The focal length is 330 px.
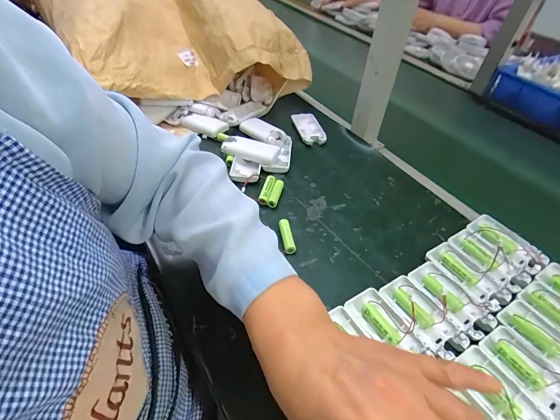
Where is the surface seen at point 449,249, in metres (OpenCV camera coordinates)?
(0.216, 0.050, 0.425)

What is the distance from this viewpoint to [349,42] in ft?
3.36

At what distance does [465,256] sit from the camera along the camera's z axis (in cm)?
42.0

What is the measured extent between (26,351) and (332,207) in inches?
15.09

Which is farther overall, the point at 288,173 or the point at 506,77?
the point at 506,77

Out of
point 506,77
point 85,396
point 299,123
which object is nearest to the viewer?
point 85,396

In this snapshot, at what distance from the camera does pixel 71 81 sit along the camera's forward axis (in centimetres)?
21.5

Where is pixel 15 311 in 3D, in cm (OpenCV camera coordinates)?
(-13.7, 5.2, 17.2)

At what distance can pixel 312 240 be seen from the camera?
0.44m

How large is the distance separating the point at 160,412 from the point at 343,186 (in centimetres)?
37.6

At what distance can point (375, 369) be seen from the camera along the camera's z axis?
203 mm

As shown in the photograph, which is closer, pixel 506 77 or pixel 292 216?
pixel 292 216

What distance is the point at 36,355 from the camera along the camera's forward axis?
0.19 meters

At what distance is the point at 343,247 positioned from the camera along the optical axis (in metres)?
0.44

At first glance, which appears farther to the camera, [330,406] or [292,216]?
[292,216]

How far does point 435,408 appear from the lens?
0.19 meters

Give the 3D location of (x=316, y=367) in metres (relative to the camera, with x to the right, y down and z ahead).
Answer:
(0.023, 0.098, 0.208)

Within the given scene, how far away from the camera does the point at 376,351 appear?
218 millimetres

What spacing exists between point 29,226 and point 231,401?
236mm

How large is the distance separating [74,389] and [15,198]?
12.0cm

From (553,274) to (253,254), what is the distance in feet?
1.25

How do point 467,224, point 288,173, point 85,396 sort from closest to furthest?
point 85,396 < point 467,224 < point 288,173

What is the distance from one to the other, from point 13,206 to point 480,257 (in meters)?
0.47
